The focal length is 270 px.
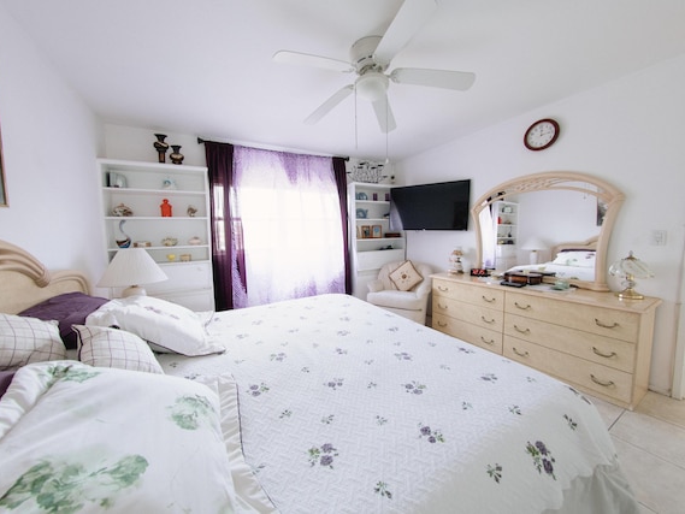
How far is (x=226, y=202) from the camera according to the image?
298 centimetres

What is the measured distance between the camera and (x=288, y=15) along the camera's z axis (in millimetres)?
1367

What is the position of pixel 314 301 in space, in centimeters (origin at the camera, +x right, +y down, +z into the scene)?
(-26, 40, 242)

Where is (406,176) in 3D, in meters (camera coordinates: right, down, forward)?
(0.94, -1.21, 4.03)

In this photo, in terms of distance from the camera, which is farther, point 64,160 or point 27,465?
point 64,160

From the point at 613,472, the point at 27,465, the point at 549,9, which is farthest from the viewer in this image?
the point at 549,9

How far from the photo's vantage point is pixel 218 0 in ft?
4.17

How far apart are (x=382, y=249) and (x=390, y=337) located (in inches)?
99.5

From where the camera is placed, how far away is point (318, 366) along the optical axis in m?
1.28

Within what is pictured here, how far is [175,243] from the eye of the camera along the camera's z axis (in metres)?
2.87

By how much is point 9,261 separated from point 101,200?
1.47 metres

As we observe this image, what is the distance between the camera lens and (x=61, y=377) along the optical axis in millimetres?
705

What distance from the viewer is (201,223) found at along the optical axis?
3.02m

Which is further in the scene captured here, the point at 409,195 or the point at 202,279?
the point at 409,195

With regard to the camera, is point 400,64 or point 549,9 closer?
point 549,9

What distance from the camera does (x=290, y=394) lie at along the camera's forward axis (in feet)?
3.55

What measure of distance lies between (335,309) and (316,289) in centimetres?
150

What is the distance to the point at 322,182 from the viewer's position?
3.60m

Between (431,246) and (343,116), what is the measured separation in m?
2.08

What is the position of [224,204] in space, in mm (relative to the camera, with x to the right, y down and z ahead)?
(-1328, -591, 2974)

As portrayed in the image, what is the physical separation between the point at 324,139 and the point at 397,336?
2442mm

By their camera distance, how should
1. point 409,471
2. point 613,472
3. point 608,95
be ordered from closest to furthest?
1. point 409,471
2. point 613,472
3. point 608,95

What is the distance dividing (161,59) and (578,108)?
10.4 ft
